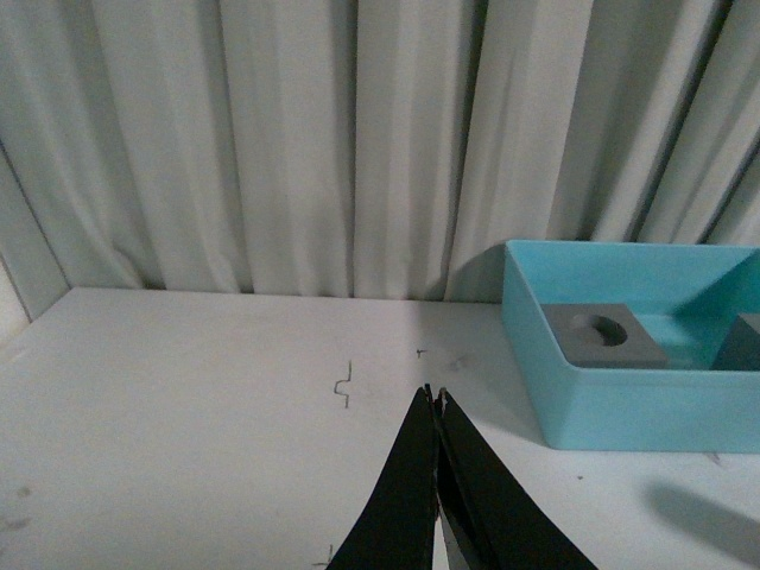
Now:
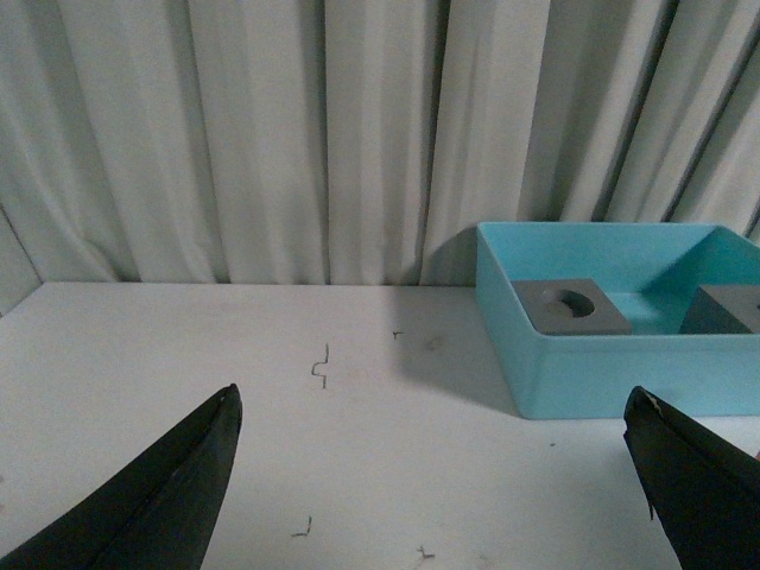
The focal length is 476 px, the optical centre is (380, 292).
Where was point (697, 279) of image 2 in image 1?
[735, 304]
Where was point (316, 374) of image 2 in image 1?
[338, 393]
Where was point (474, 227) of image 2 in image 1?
[502, 244]
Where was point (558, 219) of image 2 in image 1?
[591, 235]
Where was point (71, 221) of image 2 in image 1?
[99, 228]
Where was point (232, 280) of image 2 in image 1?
[255, 291]
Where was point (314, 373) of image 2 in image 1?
[336, 391]
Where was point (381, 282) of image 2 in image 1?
[405, 296]
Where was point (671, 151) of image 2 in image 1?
[713, 169]
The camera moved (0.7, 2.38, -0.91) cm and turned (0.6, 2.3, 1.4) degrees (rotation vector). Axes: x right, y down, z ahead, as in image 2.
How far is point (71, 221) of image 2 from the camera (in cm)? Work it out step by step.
Match in image 1: (99, 228)
Lens distortion: small
With the camera's turn undone = (99, 228) rotated by (-0.6, -2.3, -1.4) degrees = (72, 239)
Disparity in y = 239 - 221 = 18 px
Pixels from centre = 239 - 292 = -53 px
Depth = (focal length × move down - pixels from centre × move ahead) / disparity = (476 × 2.38 - (-53) × (-0.91)) / 18 = (1132.88 - 48.23) / 18 = 1084.65 / 18 = 60.3 cm
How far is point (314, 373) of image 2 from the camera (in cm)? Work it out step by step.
Match in image 1: (336, 391)
Lens distortion: small
With the camera's turn undone = (336, 391) rotated by (-0.6, -2.3, -1.4) degrees = (319, 398)
Disparity in y = 398 - 373 = 25 px
Pixels from centre = 398 - 292 = 106 px
Depth = (focal length × move down - pixels from centre × move ahead) / disparity = (476 × 2.38 - 106 × (-0.91)) / 25 = (1132.88 - (-96.46)) / 25 = 1229.34 / 25 = 49.2 cm
